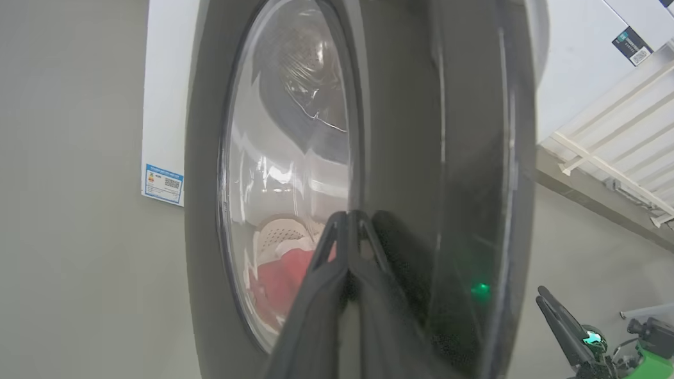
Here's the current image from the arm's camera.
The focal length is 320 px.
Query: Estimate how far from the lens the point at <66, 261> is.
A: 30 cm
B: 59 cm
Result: B: 59 cm
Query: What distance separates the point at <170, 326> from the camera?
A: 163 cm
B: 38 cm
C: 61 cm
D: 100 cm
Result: C: 61 cm
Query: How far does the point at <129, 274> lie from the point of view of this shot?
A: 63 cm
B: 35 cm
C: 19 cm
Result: A: 63 cm
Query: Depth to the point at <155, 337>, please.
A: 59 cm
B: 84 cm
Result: A: 59 cm
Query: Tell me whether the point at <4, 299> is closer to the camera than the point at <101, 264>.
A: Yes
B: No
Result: A: Yes
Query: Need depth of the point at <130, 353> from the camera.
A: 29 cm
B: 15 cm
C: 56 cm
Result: C: 56 cm
